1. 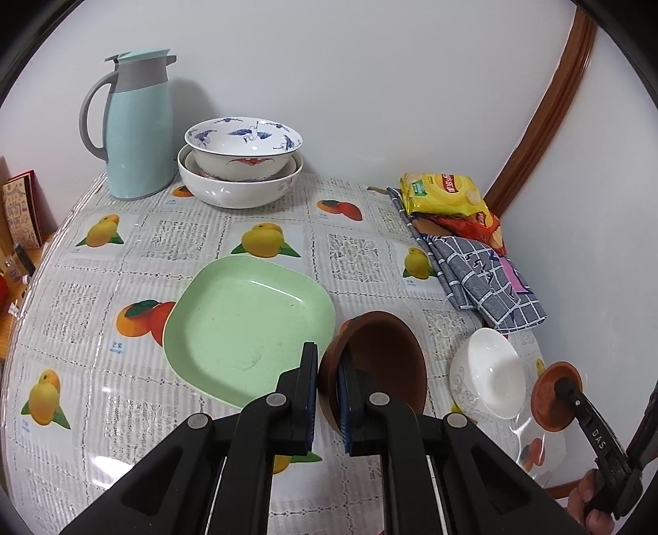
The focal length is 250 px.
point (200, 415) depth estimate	66 mm
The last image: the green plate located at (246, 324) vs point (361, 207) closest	the green plate located at (246, 324)
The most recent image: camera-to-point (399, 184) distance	506 mm
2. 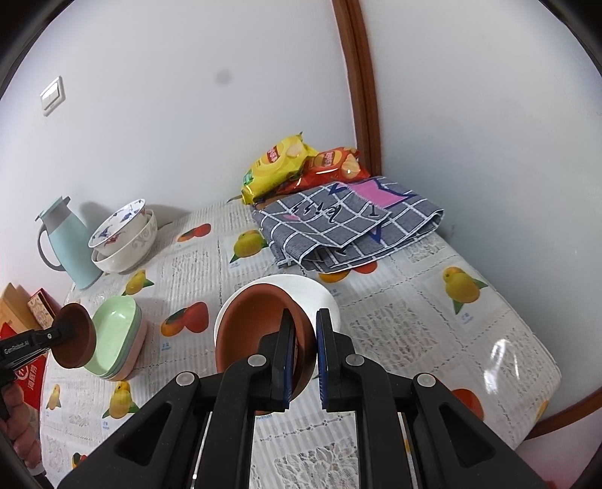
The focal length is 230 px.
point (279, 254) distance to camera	329 mm
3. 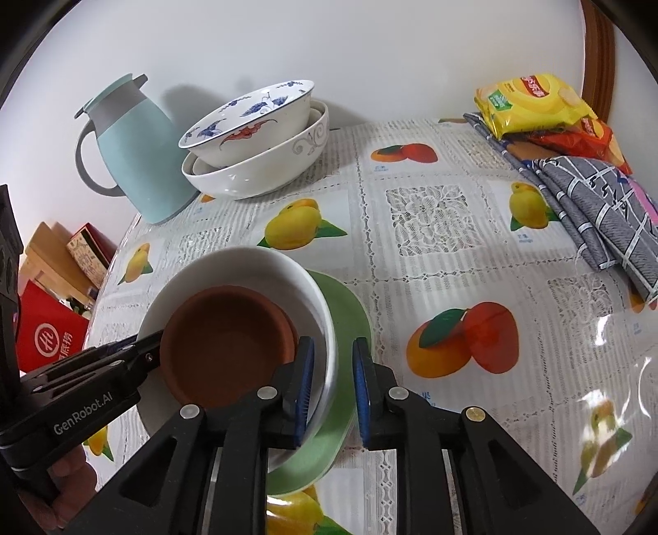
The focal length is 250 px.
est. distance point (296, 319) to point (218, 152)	200 mm
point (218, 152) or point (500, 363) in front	point (500, 363)
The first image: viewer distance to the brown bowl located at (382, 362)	140 mm
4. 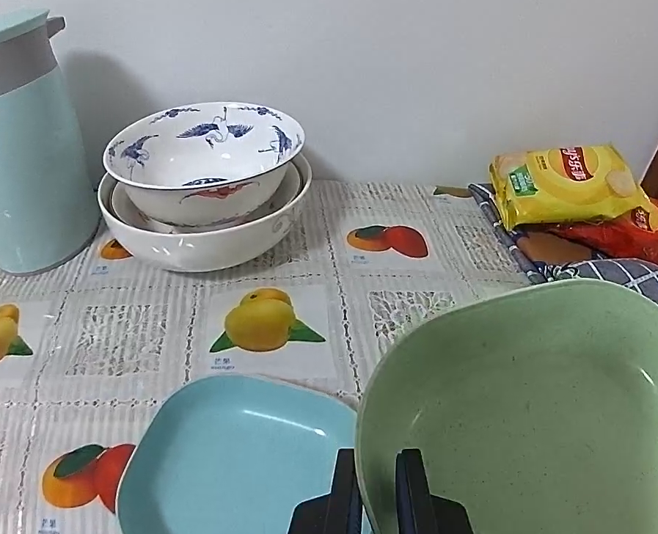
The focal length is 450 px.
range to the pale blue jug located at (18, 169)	317 mm
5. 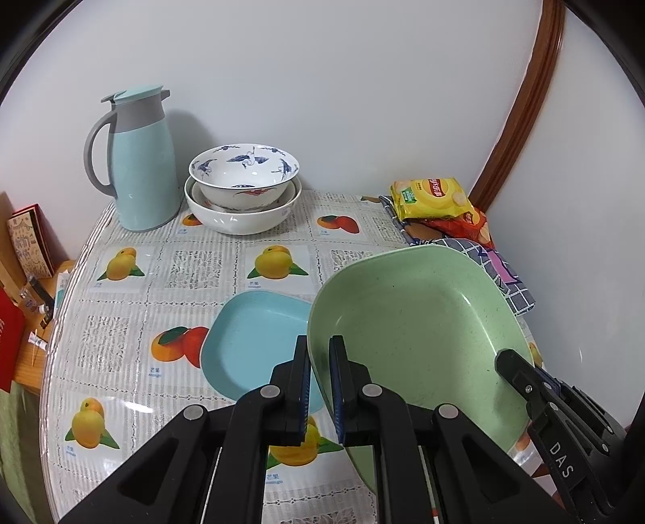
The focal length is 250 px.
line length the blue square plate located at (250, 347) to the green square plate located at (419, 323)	189 mm
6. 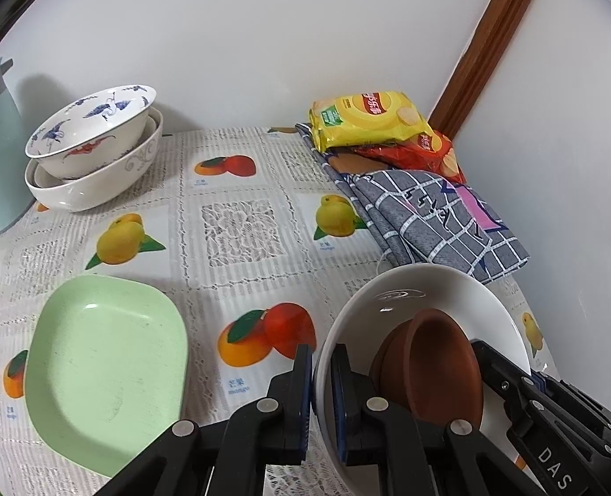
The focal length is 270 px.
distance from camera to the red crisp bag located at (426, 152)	405 mm
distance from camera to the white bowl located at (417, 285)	132 mm
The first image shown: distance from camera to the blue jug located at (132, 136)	227 mm
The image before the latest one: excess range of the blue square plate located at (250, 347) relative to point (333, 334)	131 mm
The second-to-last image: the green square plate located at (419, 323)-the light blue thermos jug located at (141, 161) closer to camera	the green square plate
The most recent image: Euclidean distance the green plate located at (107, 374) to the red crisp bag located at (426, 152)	503 mm
